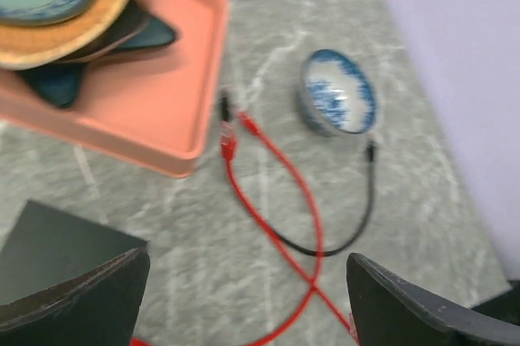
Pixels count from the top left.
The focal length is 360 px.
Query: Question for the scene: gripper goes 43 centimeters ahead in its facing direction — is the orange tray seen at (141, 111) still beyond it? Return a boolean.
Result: false
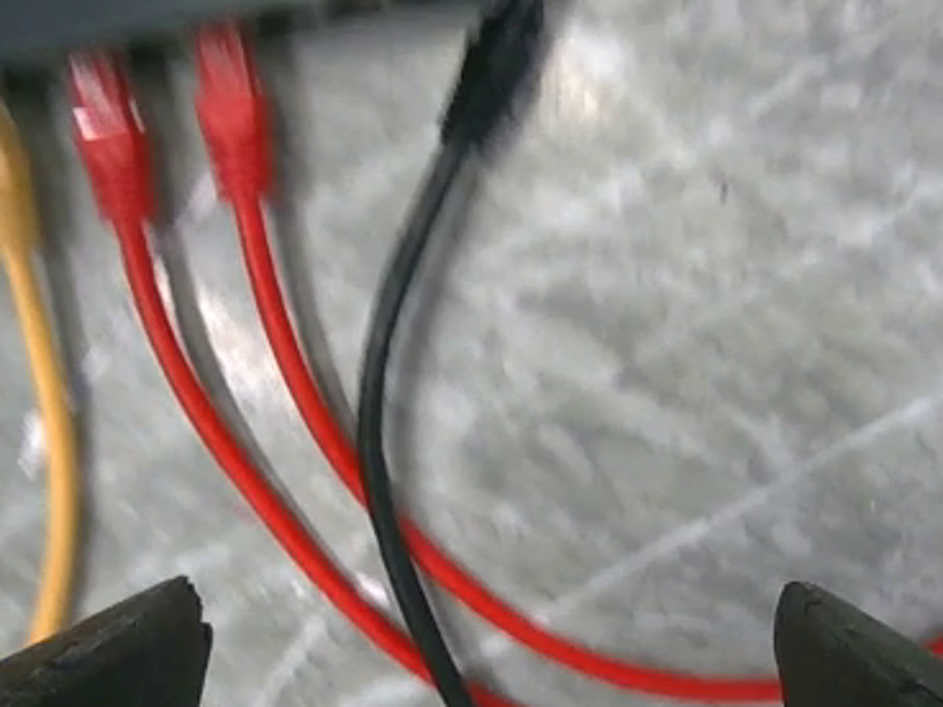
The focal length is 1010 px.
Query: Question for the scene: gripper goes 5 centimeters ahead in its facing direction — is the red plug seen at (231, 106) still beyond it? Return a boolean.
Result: true
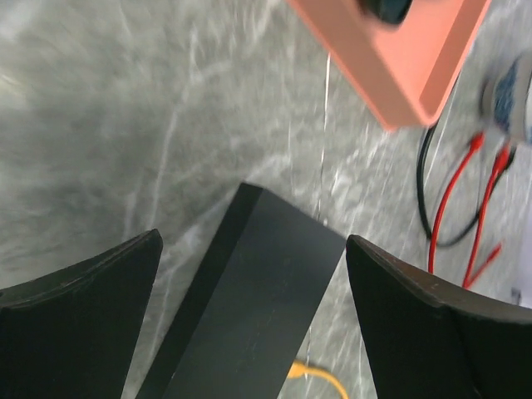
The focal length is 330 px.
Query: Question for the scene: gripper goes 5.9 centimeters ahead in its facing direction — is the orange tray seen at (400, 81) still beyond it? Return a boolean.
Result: true
